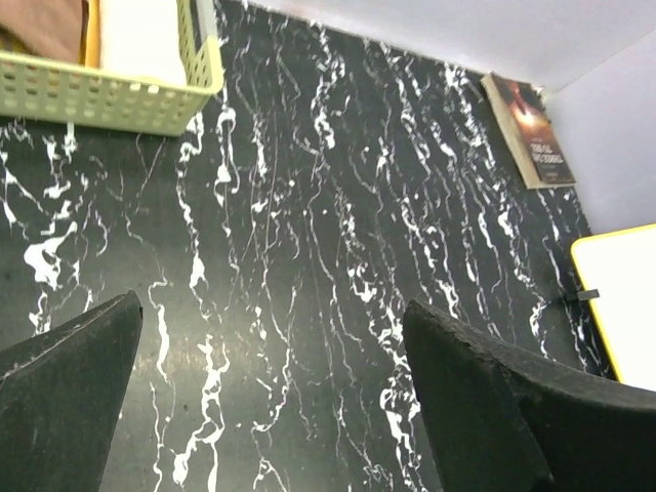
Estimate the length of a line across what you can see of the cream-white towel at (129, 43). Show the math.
True span ~ 6.8 cm
Opposite edges: (100, 43), (178, 43)
Span in pixels = 178 - 100 = 78 px
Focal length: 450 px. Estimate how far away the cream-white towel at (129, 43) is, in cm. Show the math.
Distance = focal length * true span / span in pixels = 450 * 6.8 / 78 = 39.2 cm
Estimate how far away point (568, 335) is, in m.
0.630
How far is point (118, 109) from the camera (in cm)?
38.2
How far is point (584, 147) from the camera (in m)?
0.831
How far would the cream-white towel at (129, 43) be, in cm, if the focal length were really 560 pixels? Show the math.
Distance = focal length * true span / span in pixels = 560 * 6.8 / 78 = 48.8 cm
